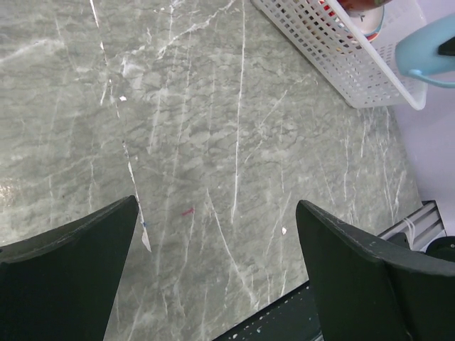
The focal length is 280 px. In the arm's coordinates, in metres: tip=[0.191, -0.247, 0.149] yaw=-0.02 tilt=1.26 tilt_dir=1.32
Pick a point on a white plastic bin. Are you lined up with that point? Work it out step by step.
White plastic bin: pixel (359, 67)
Spot straight below the gripper: (134, 225)
Error right in the image ≈ 0.274 m
Error up in the image ≈ 0.244 m
Image right, in the arm's axes = (cos(yaw), sin(yaw)) = (cos(-0.02), sin(-0.02)) = (1.000, -0.020)
Image up, in the arm's axes = (-sin(yaw), cos(yaw)) = (0.020, 1.000)
Move = error right × image right + error up × image up = 0.274 × (1.000, -0.020) + 0.244 × (0.020, 1.000) = (0.279, 0.239) m
New position = tip + move = (0.191, -0.247) + (0.279, 0.239) = (0.470, -0.008) m
Length of the move = √(0.279² + 0.239²) = 0.367 m
Lined up (within 0.02 m)? 0.367 ≥ 0.02, so no
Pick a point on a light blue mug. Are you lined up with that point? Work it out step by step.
Light blue mug: pixel (417, 58)
Spot straight below the gripper: (134, 225)
Error right in the image ≈ 0.356 m
Error up in the image ≈ 0.266 m
Image right, in the arm's axes = (cos(yaw), sin(yaw)) = (cos(-0.02), sin(-0.02)) = (1.000, -0.020)
Image up, in the arm's axes = (-sin(yaw), cos(yaw)) = (0.020, 1.000)
Move = error right × image right + error up × image up = 0.356 × (1.000, -0.020) + 0.266 × (0.020, 1.000) = (0.361, 0.259) m
New position = tip + move = (0.191, -0.247) + (0.361, 0.259) = (0.552, 0.012) m
Length of the move = √(0.361² + 0.259²) = 0.444 m
Lined up (within 0.02 m)? 0.444 ≥ 0.02, so no
